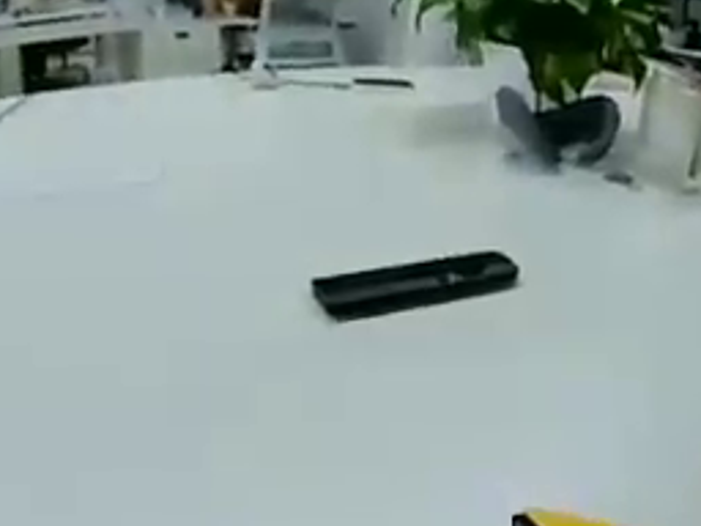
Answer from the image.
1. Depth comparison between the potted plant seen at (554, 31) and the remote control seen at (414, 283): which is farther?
the potted plant
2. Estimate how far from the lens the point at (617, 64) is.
68.5 cm
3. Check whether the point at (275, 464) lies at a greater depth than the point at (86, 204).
no
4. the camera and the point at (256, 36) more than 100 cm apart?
yes
